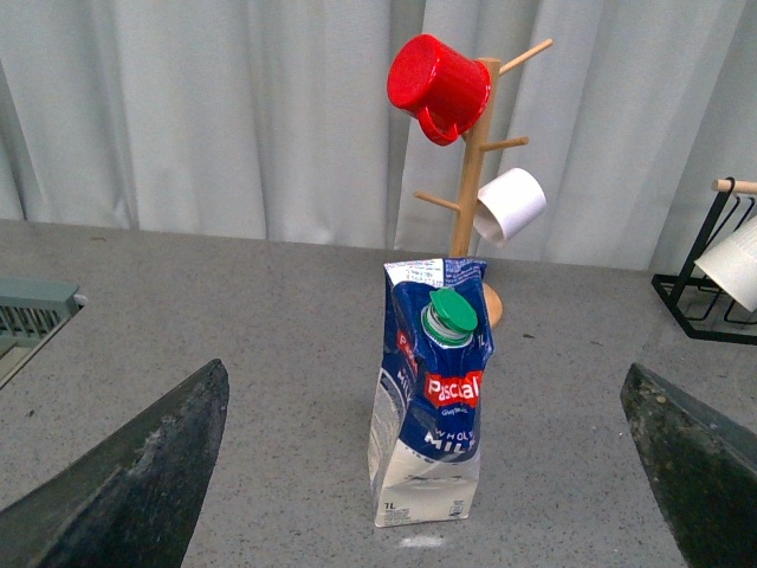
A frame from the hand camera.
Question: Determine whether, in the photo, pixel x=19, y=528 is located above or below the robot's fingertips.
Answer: Below.

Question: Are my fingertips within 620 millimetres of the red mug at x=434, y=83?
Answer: Yes.

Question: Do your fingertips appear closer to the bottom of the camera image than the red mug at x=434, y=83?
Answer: Yes.

